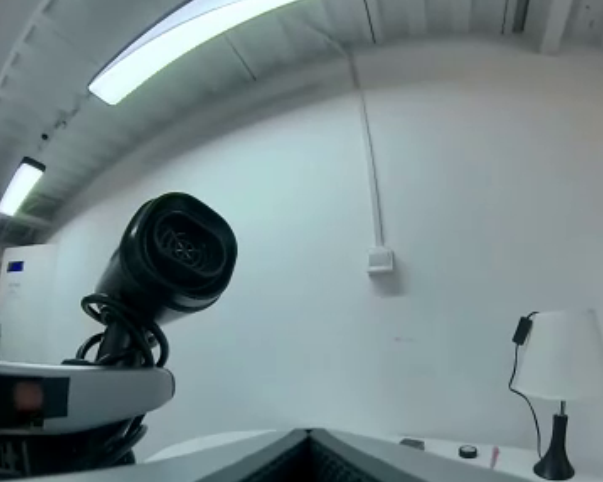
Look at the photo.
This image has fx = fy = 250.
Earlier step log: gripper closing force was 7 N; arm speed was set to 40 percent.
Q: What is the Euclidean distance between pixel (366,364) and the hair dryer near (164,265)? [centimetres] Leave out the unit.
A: 79.9
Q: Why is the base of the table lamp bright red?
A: It is not red; the base is black.
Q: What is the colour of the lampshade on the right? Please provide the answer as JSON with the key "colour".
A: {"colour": "white"}
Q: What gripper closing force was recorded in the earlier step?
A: 7 N
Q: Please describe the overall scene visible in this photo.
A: The photo shows an indoor space with a plain pale wall and a ceiling fitted with bright lights. A black hair dryer with a coiled cord is on the left, close to the camera, and a table lamp stands on a white surface at the right. The dark tips of a gripper are visible at the bottom edge.
